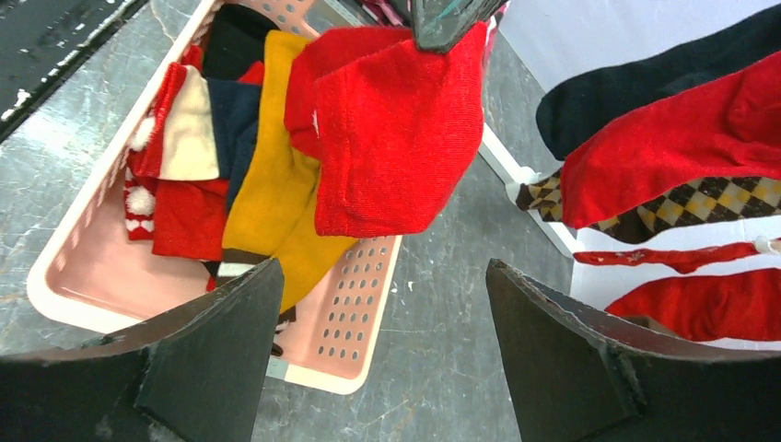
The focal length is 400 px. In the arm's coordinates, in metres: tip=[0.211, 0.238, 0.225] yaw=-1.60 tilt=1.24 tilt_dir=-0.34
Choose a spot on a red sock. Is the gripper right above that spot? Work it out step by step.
Red sock: pixel (704, 133)
Going straight down, the gripper lands at: (200, 291)
Gap right in the image ≈ 0.198 m
Gap up in the image ≈ 0.091 m
Image right, in the arm's axes = (cos(yaw), sin(yaw)) = (cos(-1.60), sin(-1.60)) = (-0.029, -1.000)
Image up, in the arm's axes = (-sin(yaw), cos(yaw)) = (1.000, -0.029)
Move = gap right × image right + gap up × image up = 0.198 × (-0.029, -1.000) + 0.091 × (1.000, -0.029) = (0.085, -0.201) m
New position = tip + move = (0.211, 0.238) + (0.085, -0.201) = (0.296, 0.037) m
Length of the move = √(0.085² + (-0.201)²) = 0.218 m
Lined up (within 0.02 m)? 0.218 ≥ 0.02, so no
